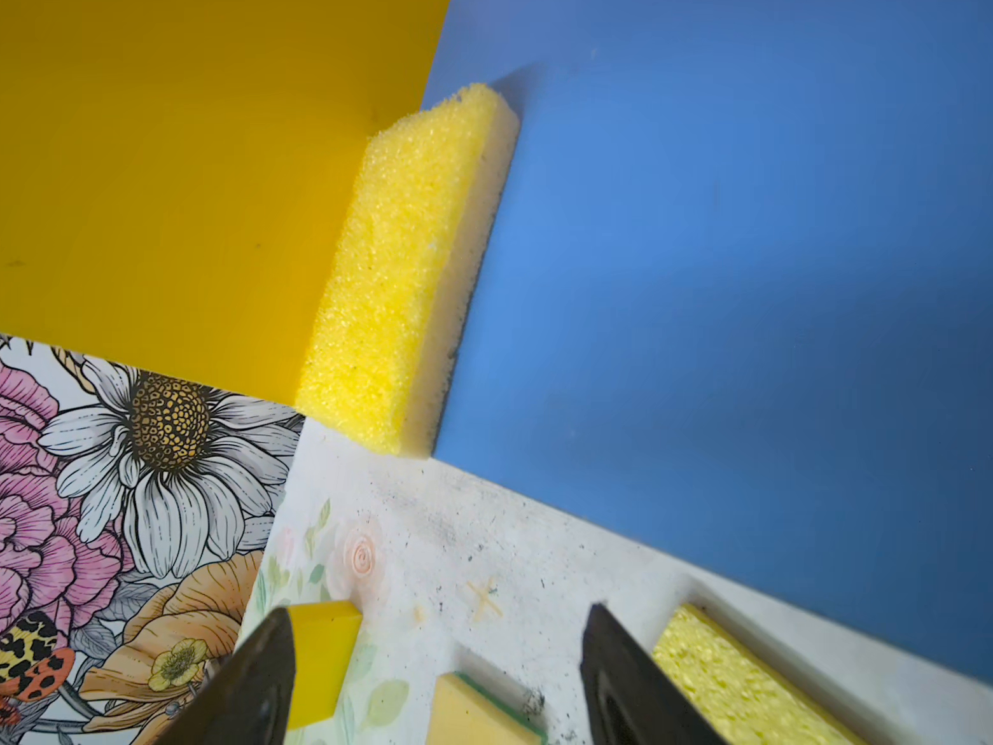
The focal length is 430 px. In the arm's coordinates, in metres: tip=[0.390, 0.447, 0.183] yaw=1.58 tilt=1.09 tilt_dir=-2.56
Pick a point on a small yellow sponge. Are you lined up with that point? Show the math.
Small yellow sponge: pixel (751, 703)
Where the gripper would land if lowered vertically: (683, 594)
Gap right in the picture: about 0.023 m
Gap up in the picture: about -0.036 m
Picture right, in the arm's axes = (cos(yaw), sin(yaw)) = (cos(1.58), sin(1.58)) = (-0.009, 1.000)
Picture up, in the arm's axes = (-sin(yaw), cos(yaw)) = (-1.000, -0.009)
Move = gap right * picture right + gap up * picture up = 0.023 * (-0.009, 1.000) + (-0.036) * (-1.000, -0.009) = (0.036, 0.023) m
Goal = tip + move = (0.390, 0.447) + (0.036, 0.023) = (0.426, 0.470) m
Distance to move = sqrt(0.036^2 + 0.023^2) = 0.043 m
Lined up (within 0.02 m)? 0.043 >= 0.02, so no
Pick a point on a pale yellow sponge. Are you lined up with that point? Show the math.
Pale yellow sponge: pixel (429, 184)
Where the gripper would land if lowered vertically: (683, 594)
Gap right in the picture: about -0.006 m
Gap up in the picture: about 0.127 m
Picture right, in the arm's axes = (cos(yaw), sin(yaw)) = (cos(1.58), sin(1.58)) = (-0.009, 1.000)
Picture up, in the arm's axes = (-sin(yaw), cos(yaw)) = (-1.000, -0.009)
Move = gap right * picture right + gap up * picture up = -0.006 * (-0.009, 1.000) + 0.127 * (-1.000, -0.009) = (-0.127, -0.007) m
Goal = tip + move = (0.390, 0.447) + (-0.127, -0.007) = (0.263, 0.440) m
Distance to move = sqrt((-0.127)^2 + (-0.007)^2) = 0.127 m
Lined up (within 0.02 m)? 0.127 >= 0.02, so no
